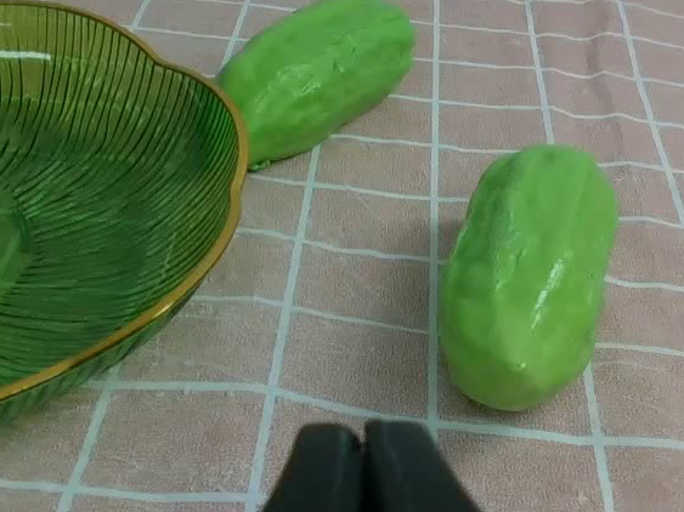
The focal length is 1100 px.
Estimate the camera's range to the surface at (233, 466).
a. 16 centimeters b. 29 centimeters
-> b
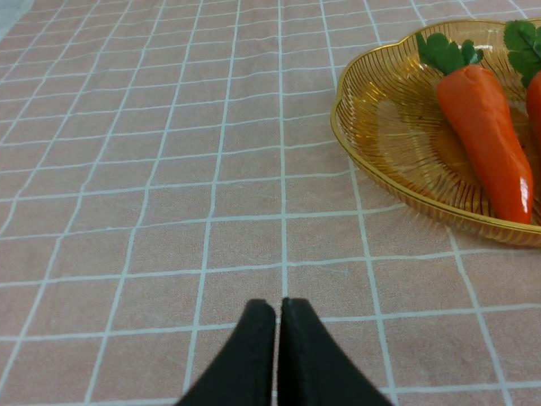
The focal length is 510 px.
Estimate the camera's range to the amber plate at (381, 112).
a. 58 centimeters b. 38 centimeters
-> b
